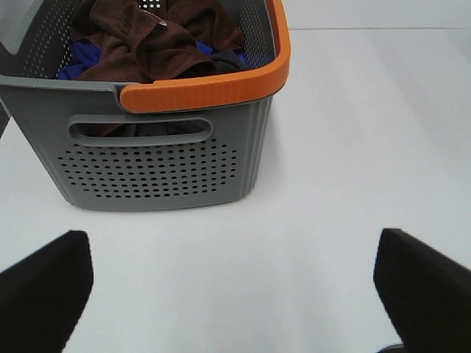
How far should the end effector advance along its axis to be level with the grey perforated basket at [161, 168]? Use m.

Projected onto the approach axis, the distance from the fingertips to the grey perforated basket at [161, 168] comes to 0.230 m.

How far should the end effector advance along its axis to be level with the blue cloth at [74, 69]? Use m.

Projected onto the approach axis, the distance from the fingertips to the blue cloth at [74, 69] comes to 0.357 m.

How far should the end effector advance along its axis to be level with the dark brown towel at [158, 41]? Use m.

Projected onto the approach axis, the distance from the fingertips to the dark brown towel at [158, 41] comes to 0.337 m.

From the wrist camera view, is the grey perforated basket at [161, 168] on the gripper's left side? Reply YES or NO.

YES

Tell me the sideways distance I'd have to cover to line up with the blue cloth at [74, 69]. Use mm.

The lateral move that lines the hand up with the blue cloth at [74, 69] is 189 mm left.

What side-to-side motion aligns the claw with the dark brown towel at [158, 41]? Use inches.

The left-right offset of the dark brown towel at [158, 41] with respect to the end effector is 3.2 in left.

